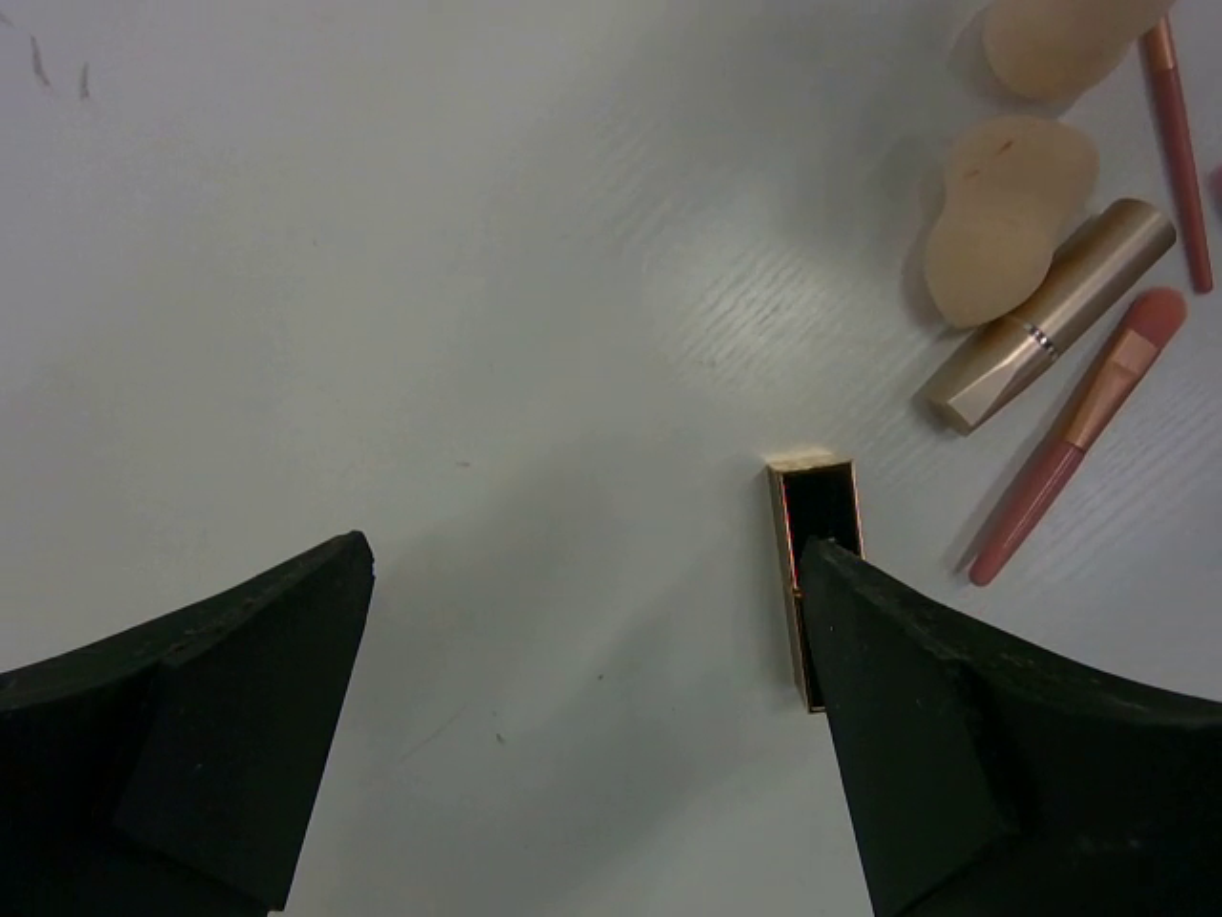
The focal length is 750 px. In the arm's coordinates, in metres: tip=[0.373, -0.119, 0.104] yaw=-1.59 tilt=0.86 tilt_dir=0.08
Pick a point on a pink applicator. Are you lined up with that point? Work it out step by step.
Pink applicator: at (1156, 316)
Spot straight below the gripper: (629, 511)
Offset right in the image: about 0.160 m
Offset up in the image: about 0.059 m
Image right, in the arm's axes = (cos(yaw), sin(yaw)) = (cos(-1.59), sin(-1.59)) = (-0.019, -1.000)
Image up, in the arm's axes = (-sin(yaw), cos(yaw)) = (1.000, -0.019)
Move = offset right * image right + offset up * image up = 0.160 * (-0.019, -1.000) + 0.059 * (1.000, -0.019) = (0.056, -0.161) m
Target = tip + move = (0.373, -0.119) + (0.056, -0.161) = (0.429, -0.280) m
Length of the move = sqrt(0.056^2 + (-0.161)^2) = 0.170 m
Lined up (within 0.02 m)? 0.170 >= 0.02, so no
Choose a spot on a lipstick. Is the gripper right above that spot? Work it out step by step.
Lipstick: at (1117, 247)
Spot straight below the gripper: (629, 511)
Offset right in the image: about 0.141 m
Offset up in the image: about 0.077 m
Image right, in the arm's axes = (cos(yaw), sin(yaw)) = (cos(-1.59), sin(-1.59)) = (-0.019, -1.000)
Image up, in the arm's axes = (-sin(yaw), cos(yaw)) = (1.000, -0.019)
Move = offset right * image right + offset up * image up = 0.141 * (-0.019, -1.000) + 0.077 * (1.000, -0.019) = (0.074, -0.142) m
Target = tip + move = (0.373, -0.119) + (0.074, -0.142) = (0.447, -0.261) m
Length of the move = sqrt(0.074^2 + (-0.142)^2) = 0.160 m
Lined up (within 0.02 m)? 0.160 >= 0.02, so no
